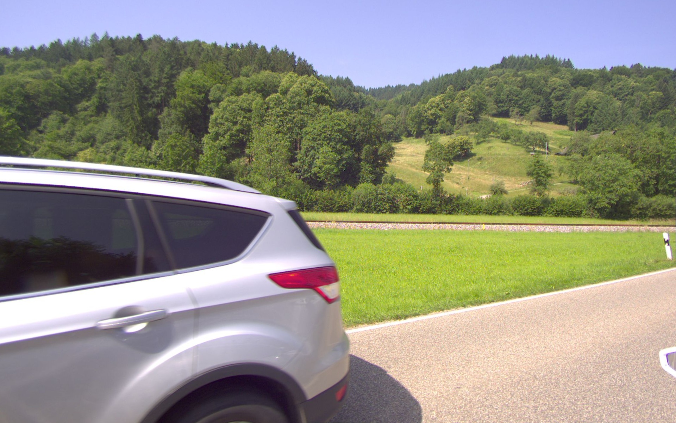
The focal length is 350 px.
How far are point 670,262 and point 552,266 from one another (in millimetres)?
3673

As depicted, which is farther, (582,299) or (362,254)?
(582,299)

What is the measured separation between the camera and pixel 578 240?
76.2 ft

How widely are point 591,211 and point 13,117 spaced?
367ft

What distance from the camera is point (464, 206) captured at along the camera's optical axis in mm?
71050

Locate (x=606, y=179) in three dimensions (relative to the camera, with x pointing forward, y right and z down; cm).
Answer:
(6267, 4803, -593)

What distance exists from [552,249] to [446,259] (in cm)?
760

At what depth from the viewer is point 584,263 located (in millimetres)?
12698

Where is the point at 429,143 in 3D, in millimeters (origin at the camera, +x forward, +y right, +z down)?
(72845, 18555, -14222)

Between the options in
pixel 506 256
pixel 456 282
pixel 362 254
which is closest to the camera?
pixel 362 254

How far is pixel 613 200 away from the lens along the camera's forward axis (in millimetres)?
67194

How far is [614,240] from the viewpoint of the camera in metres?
22.6

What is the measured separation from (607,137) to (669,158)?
14.3m

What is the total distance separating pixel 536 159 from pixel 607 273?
6949 cm

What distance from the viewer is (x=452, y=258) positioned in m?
14.5

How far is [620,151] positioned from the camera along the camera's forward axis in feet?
233

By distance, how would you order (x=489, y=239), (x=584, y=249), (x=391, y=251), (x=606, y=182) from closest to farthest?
(x=391, y=251) → (x=584, y=249) → (x=489, y=239) → (x=606, y=182)

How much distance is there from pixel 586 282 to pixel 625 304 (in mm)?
2351

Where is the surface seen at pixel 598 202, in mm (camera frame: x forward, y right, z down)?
(63344, 47192, -2091)

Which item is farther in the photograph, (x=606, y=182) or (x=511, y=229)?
(x=606, y=182)

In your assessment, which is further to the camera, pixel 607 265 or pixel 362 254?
pixel 607 265

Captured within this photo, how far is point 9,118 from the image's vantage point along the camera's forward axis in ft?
213

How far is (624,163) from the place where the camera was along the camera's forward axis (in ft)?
209
